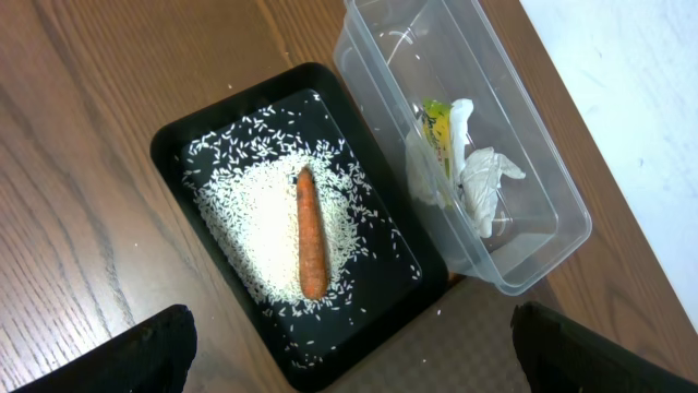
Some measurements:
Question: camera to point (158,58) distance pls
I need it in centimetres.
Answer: about 34.9 cm

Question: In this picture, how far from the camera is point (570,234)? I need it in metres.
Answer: about 0.362 m

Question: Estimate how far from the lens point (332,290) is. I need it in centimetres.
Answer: about 36.6 cm

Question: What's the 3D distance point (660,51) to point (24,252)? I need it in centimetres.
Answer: about 67.2 cm

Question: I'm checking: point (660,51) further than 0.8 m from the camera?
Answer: no

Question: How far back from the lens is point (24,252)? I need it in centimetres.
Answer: about 29.8 cm

